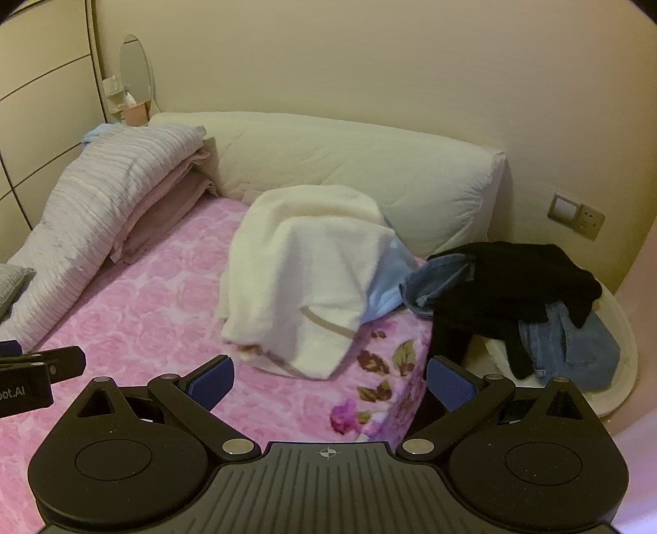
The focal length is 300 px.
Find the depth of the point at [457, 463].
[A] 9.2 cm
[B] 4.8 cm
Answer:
B
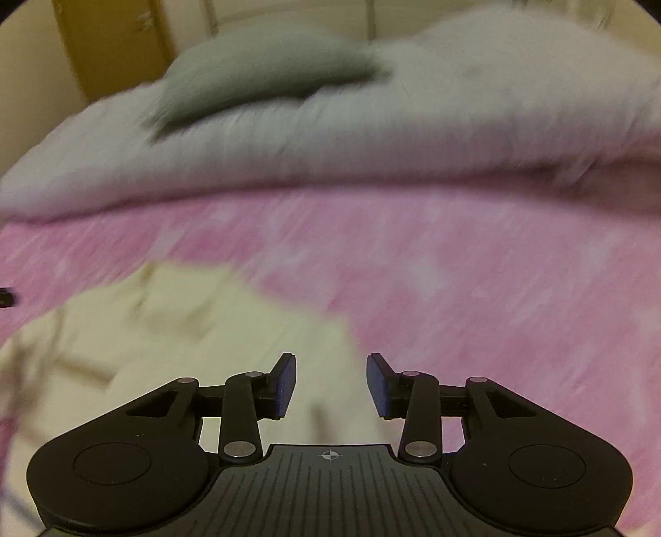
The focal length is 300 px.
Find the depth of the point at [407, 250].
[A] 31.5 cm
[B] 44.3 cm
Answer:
A
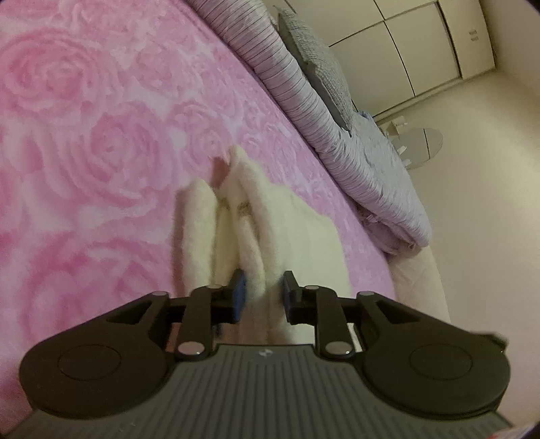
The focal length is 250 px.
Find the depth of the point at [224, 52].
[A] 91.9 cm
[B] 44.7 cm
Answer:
B
